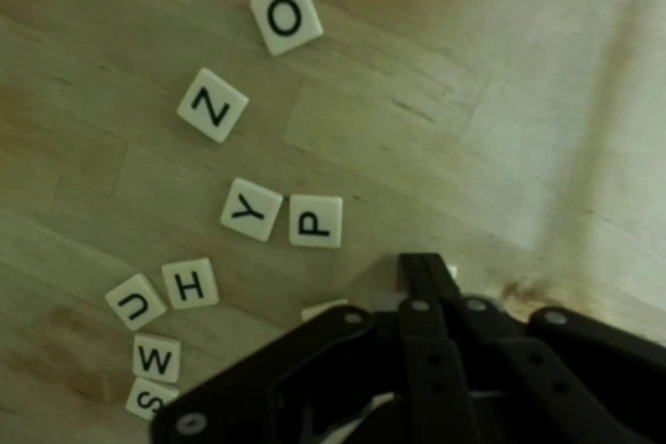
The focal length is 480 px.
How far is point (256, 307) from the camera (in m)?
0.189
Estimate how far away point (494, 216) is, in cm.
16.8
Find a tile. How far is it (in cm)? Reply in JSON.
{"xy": [212, 105], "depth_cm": 16.4}
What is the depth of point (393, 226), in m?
0.173
